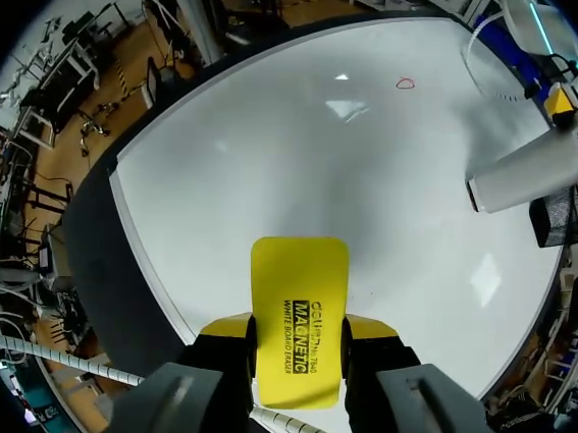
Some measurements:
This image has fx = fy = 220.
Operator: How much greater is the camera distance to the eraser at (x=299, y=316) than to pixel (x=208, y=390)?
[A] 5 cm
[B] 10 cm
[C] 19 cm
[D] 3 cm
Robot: A
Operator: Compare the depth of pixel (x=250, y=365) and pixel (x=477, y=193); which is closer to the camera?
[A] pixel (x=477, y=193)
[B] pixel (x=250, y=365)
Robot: B
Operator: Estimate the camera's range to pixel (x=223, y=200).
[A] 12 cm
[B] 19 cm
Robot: B
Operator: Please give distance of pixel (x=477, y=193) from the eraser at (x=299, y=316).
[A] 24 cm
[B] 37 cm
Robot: A
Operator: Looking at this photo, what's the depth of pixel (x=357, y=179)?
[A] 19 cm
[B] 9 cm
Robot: A
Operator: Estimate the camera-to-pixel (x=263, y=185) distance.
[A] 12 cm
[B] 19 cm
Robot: B
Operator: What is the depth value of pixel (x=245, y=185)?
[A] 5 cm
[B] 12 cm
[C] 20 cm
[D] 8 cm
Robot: C
